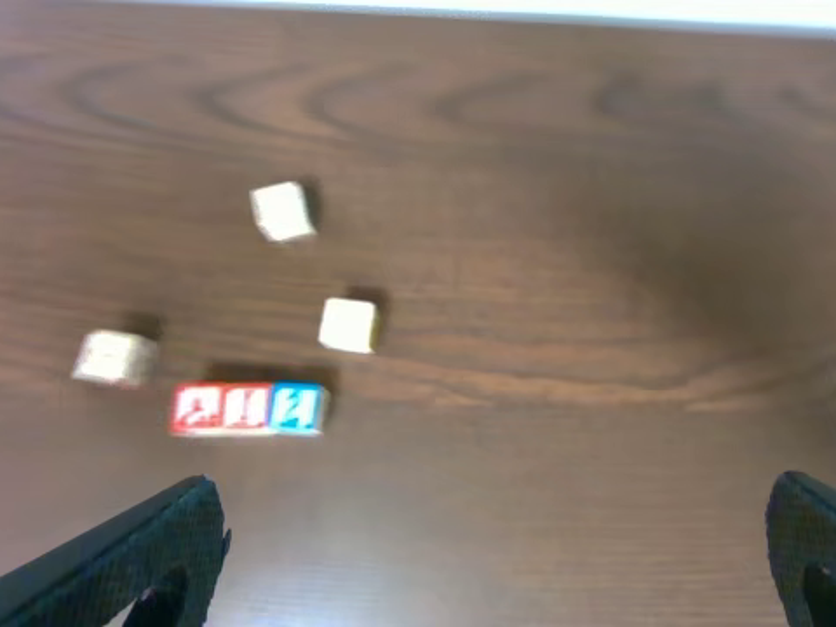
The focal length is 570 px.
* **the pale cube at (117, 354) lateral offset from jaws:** Left by 24.6 centimetres.
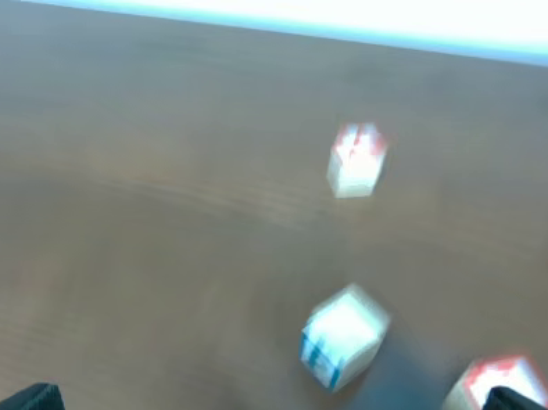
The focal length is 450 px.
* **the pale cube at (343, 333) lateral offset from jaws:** Right by 3.9 centimetres.
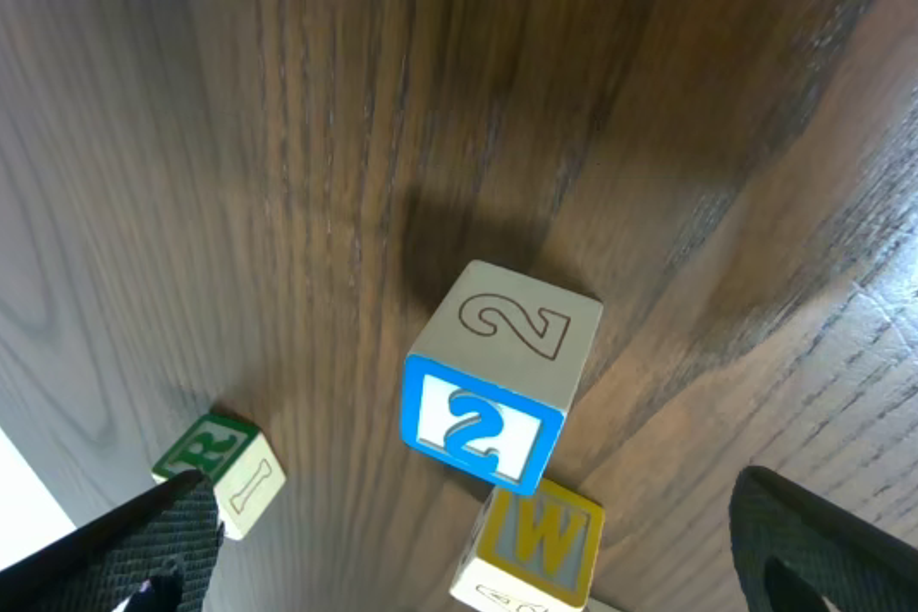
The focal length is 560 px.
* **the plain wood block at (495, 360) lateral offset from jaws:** Right by 0.5 centimetres.
